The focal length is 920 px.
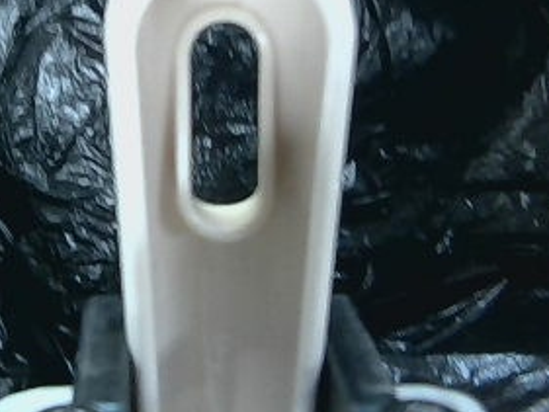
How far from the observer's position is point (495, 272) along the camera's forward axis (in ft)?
1.203

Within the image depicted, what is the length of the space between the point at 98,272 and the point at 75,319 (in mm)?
22

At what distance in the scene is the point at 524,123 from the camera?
0.352 m

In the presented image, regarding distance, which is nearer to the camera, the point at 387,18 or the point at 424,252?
the point at 387,18

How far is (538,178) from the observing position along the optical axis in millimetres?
358

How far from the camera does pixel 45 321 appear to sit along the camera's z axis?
37.8 cm

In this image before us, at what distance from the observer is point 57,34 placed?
1.128 ft

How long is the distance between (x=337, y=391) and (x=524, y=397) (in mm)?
232

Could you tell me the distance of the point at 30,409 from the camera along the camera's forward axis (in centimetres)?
12.6

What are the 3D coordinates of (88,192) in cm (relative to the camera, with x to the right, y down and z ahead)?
(-7.6, -0.5, 37.0)

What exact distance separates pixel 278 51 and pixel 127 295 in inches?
1.80

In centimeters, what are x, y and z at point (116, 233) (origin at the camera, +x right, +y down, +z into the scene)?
(-6.6, 1.2, 37.7)

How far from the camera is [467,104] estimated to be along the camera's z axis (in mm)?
352

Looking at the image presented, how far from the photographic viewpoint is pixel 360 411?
0.407 feet

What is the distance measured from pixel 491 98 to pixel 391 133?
38 mm

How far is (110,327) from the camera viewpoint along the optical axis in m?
0.141

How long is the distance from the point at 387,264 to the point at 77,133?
0.134 m

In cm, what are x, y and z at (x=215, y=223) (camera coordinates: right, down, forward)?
(-0.9, 0.3, 13.8)

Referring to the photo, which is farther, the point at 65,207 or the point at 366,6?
the point at 65,207

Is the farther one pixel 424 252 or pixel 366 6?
pixel 424 252

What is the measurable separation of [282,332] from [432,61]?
0.733 feet
